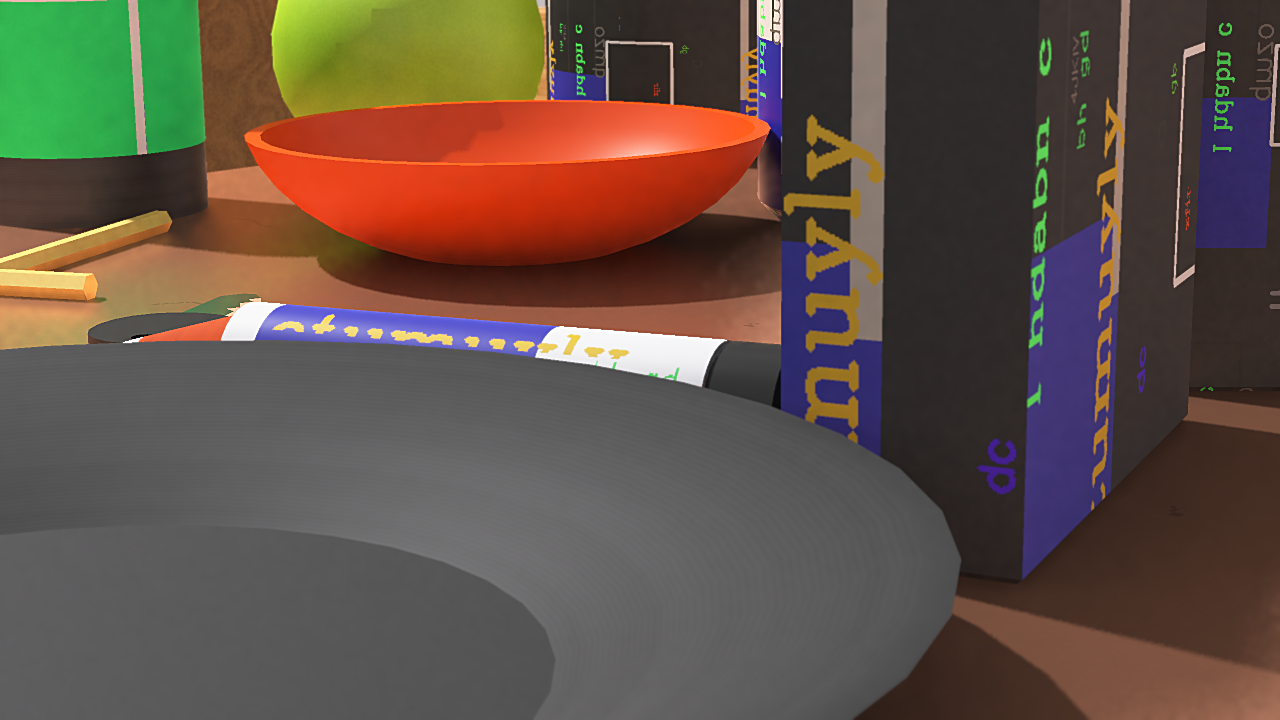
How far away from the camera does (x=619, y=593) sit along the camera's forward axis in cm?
21.2

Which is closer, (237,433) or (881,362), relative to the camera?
(881,362)

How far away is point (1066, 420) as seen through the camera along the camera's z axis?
24.6cm

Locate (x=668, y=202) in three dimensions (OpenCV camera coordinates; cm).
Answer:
(0.5, -2.9, 40.8)

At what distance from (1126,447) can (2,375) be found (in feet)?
0.455

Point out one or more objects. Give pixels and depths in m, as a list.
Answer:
- bowl (508, 195): 0.393 m

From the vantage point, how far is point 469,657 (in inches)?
8.09

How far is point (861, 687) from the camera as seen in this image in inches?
6.35

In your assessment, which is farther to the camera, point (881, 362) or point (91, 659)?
point (881, 362)

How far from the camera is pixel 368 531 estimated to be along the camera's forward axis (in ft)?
0.793

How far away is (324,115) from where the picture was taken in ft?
1.530

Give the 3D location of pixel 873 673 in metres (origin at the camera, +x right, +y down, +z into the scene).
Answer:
(0.017, 0.023, 0.164)

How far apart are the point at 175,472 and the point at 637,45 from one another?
1.039 feet

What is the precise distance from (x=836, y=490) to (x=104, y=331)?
17.4cm

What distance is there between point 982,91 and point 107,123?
0.284 meters

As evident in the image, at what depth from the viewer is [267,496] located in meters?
0.250

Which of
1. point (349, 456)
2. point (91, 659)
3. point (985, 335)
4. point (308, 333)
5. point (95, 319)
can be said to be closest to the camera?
point (91, 659)

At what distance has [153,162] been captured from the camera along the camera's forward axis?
18.69 inches
